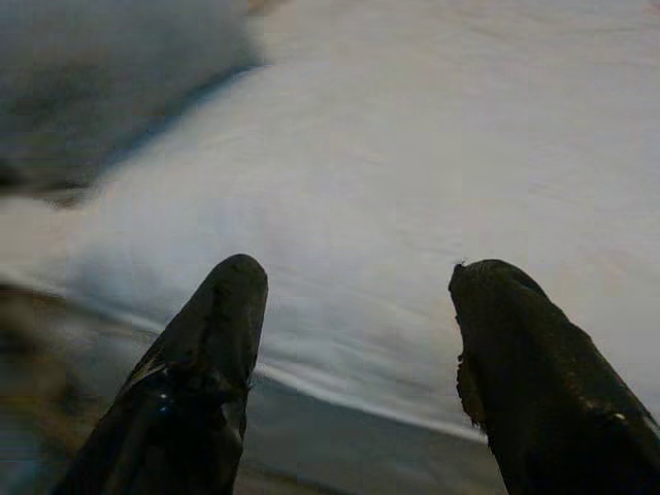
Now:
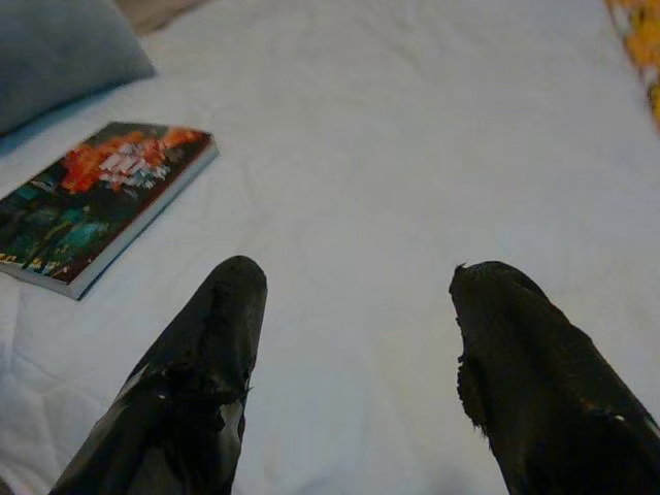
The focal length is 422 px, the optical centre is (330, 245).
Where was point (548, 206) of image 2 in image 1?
out of view
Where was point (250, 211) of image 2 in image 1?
[440, 153]
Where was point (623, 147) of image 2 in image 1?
out of view
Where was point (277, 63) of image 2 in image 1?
[392, 49]
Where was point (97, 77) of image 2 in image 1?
[243, 65]
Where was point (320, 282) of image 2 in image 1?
[532, 195]
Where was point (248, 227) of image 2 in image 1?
[445, 164]
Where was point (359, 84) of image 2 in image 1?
[477, 60]
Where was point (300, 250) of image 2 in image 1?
[502, 176]
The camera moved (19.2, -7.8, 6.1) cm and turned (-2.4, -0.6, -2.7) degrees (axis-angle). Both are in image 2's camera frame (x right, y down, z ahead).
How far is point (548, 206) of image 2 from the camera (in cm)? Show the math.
Match in image 1: out of view, so can't triangulate
Depth ~ 34.6 cm
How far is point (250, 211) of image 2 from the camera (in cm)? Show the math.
Match in image 1: (440, 153)
Lens distortion: small
Corrected for the turn = (440, 153) rotated by (2.4, 0.6, 2.7) degrees = (451, 139)
Shift in x = 451 - 250 = 201 px
Pixels from centre = 451 - 330 = 121 px
Depth = (focal length * move right - pixels from centre * move ahead) / shift = (422 * 19.2 - 121 * 6.1) / 201 = (8102.4 - 738.1) / 201 = 7364.3 / 201 = 36.6 cm
